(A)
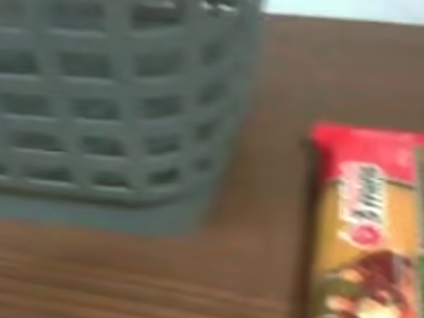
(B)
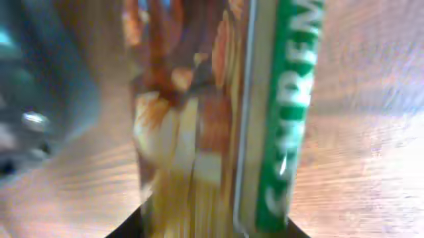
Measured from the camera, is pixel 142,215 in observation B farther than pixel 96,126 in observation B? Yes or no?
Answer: No
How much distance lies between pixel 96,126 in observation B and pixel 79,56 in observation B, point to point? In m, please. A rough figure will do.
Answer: About 0.07 m
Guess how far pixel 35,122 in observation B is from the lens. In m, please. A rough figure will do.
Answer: About 0.15 m
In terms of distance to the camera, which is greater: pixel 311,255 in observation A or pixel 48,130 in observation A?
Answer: Pixel 311,255 in observation A
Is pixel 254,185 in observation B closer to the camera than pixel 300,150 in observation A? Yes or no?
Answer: Yes
